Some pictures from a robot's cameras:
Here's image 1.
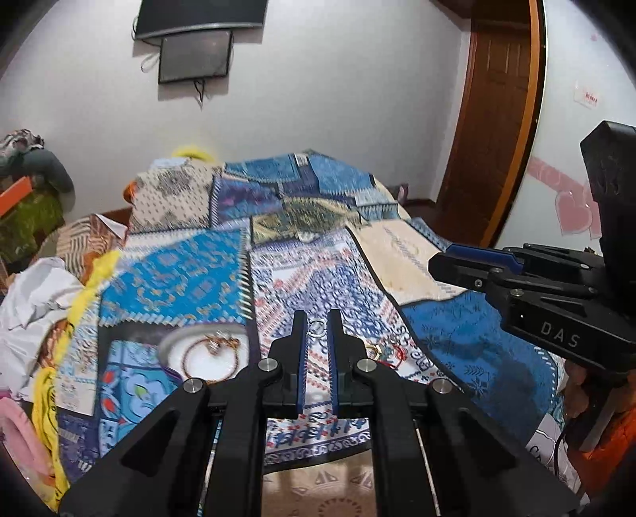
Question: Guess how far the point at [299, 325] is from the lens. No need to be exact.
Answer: 11 centimeters

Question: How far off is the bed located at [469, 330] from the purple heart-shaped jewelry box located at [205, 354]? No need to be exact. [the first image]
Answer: 28 centimeters

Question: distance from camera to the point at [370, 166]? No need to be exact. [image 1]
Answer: 177 centimeters

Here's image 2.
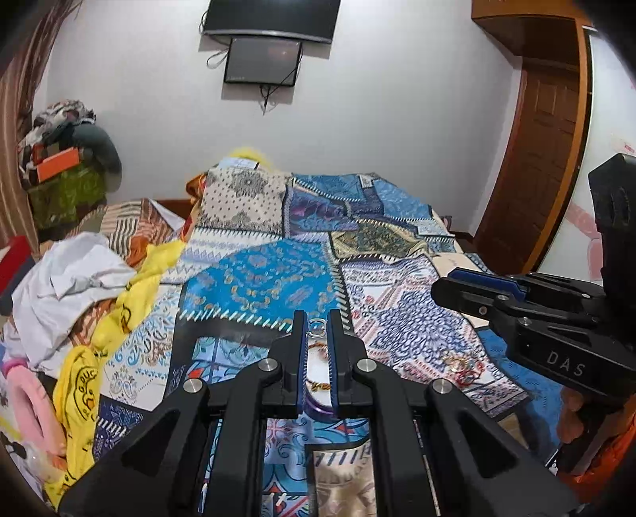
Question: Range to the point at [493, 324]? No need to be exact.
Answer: 10 centimeters

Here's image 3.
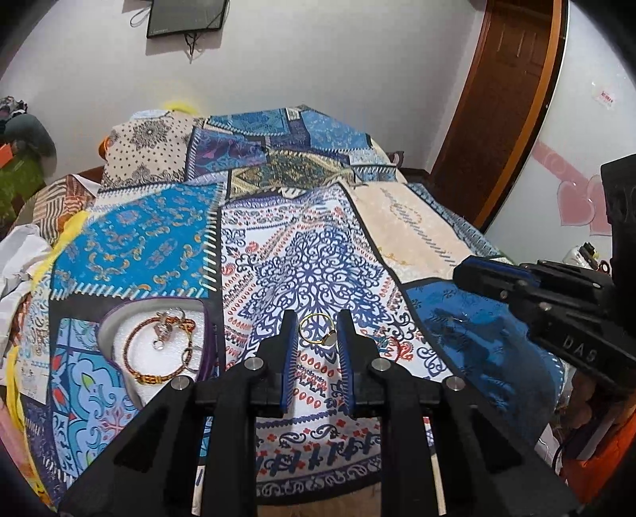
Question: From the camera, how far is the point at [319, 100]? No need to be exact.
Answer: 132 centimeters

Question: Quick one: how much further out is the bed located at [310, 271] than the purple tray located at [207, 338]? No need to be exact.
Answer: 5 centimeters

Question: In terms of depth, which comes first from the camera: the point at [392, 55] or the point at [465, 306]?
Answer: the point at [465, 306]

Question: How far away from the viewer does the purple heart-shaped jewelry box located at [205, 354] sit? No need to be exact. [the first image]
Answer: 21 centimeters

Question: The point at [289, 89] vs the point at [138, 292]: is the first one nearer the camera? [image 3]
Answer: no

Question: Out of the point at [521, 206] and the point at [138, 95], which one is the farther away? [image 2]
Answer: the point at [521, 206]

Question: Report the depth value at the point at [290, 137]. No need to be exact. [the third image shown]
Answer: 64 centimeters

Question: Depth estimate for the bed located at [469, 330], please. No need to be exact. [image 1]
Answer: 22 centimeters

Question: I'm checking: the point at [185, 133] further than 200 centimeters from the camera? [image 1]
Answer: no

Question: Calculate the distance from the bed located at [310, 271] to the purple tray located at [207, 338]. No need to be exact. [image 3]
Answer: 10 centimeters

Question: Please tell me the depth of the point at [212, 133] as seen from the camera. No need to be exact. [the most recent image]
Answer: 53 centimeters

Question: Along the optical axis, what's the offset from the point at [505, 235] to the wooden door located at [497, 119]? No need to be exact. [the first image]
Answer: 23 centimeters

